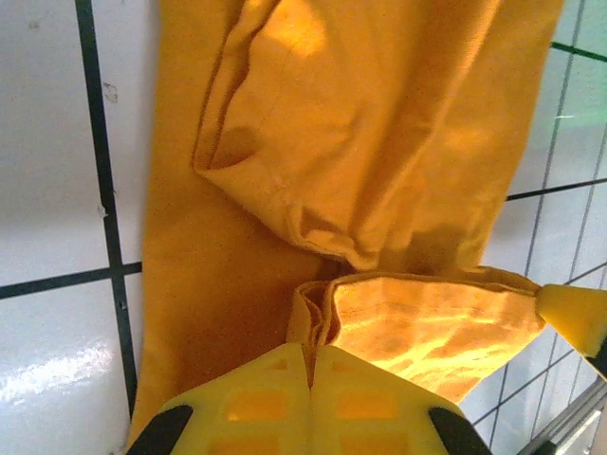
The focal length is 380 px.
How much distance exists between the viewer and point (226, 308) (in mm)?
145

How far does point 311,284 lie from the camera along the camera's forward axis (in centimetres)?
14.5

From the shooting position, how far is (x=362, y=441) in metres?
0.058

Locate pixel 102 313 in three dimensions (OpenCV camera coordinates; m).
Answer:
(-0.066, 0.028, 0.124)

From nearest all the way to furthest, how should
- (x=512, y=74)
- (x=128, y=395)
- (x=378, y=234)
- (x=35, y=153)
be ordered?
(x=35, y=153) → (x=128, y=395) → (x=378, y=234) → (x=512, y=74)

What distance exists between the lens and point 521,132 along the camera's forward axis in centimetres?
21.0

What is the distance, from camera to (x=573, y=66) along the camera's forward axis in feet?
0.868

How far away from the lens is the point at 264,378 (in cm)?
7.3

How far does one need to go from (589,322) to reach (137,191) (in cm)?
20.5

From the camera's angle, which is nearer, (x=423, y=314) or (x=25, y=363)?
(x=25, y=363)

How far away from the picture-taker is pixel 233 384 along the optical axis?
0.233 ft

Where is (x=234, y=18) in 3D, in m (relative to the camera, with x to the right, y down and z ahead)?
(-0.022, -0.068, 0.120)

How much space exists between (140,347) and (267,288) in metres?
0.051

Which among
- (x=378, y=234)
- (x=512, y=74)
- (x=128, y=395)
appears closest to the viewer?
(x=128, y=395)

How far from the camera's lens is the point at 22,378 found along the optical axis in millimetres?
115

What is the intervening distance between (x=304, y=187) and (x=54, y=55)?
0.283 ft

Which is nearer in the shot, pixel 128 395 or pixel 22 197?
pixel 22 197

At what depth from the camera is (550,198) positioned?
297 mm

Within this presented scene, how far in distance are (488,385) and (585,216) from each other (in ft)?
0.602

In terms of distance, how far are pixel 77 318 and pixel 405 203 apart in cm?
14.1

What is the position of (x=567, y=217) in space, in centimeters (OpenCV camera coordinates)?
(23.4, -1.1, 32.7)

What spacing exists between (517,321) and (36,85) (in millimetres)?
227

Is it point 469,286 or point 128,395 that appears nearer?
point 128,395
